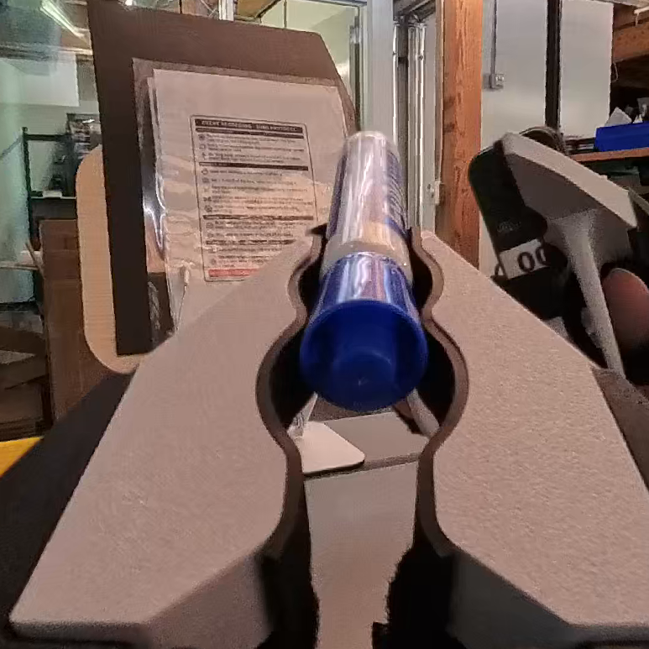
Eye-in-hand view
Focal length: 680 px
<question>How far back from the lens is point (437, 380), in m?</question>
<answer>0.103 m</answer>
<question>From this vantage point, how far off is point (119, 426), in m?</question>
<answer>0.089 m</answer>
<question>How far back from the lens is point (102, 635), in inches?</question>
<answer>2.6 in</answer>
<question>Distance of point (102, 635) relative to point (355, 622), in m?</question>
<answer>0.433 m</answer>
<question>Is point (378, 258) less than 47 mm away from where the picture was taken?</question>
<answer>no</answer>
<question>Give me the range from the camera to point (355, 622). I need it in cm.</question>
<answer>46.2 cm</answer>
